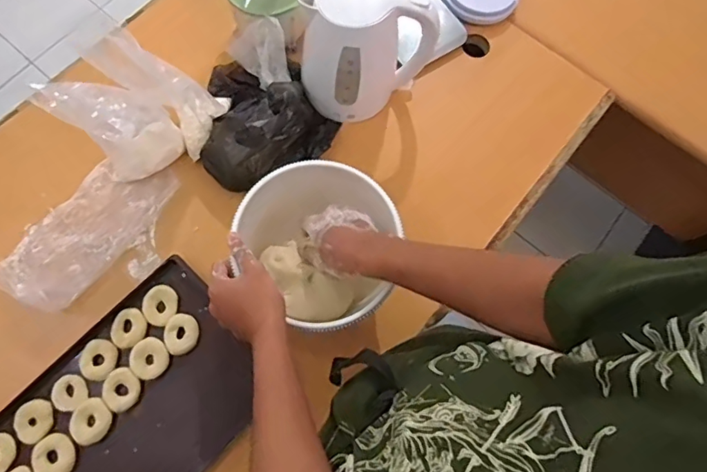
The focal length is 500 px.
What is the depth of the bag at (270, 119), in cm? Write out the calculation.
Edges: (212, 126), (340, 126)
Physical size ≈ 20.3 cm
Size in the image = 340 - 212 = 128 px
Depth = focal length × physical size / size in the image = 500 × 20.3 / 128 = 79.3 cm
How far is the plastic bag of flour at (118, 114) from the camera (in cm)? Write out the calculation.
Edges: (83, 51), (200, 154)
Physical size ≈ 21.4 cm
Size in the image = √((200 - 83)² + (154 - 51)²) = 156 px
Depth = focal length × physical size / size in the image = 500 × 21.4 / 156 = 68.6 cm
